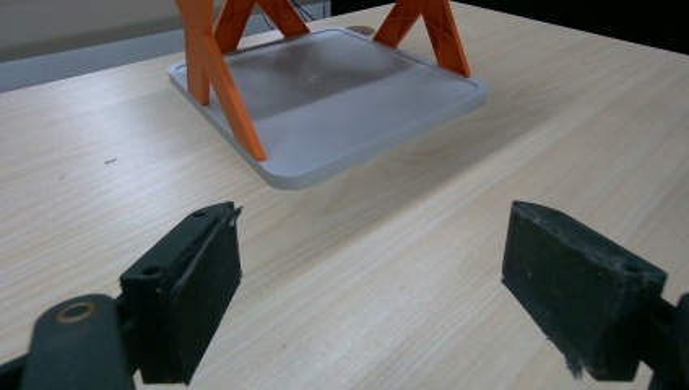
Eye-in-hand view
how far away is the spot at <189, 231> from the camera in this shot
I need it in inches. About 3.1 inches.
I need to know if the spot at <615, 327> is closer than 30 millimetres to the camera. no
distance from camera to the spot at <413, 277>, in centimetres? I'd estimate 18.9 centimetres.
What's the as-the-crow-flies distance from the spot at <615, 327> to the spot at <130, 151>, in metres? approx 0.304 metres
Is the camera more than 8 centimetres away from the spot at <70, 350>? no
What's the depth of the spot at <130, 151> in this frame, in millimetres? Roughly 271 millimetres.
